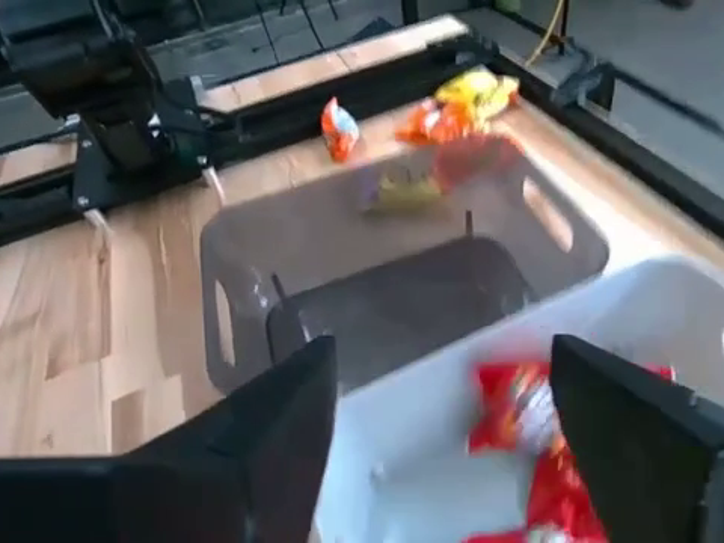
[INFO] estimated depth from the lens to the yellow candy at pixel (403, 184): 37 centimetres.
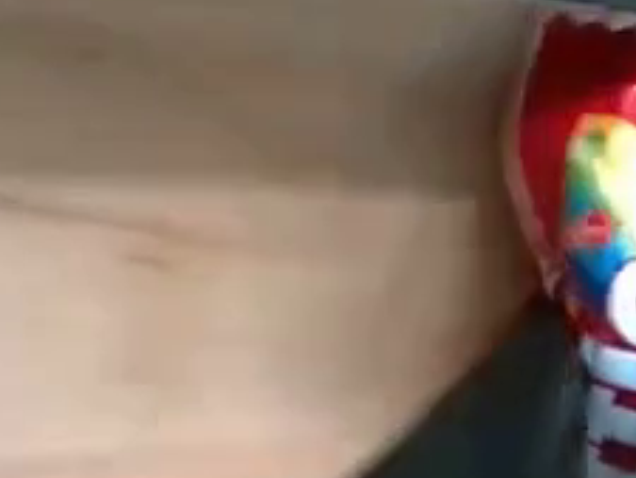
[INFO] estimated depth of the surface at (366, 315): 10 centimetres.
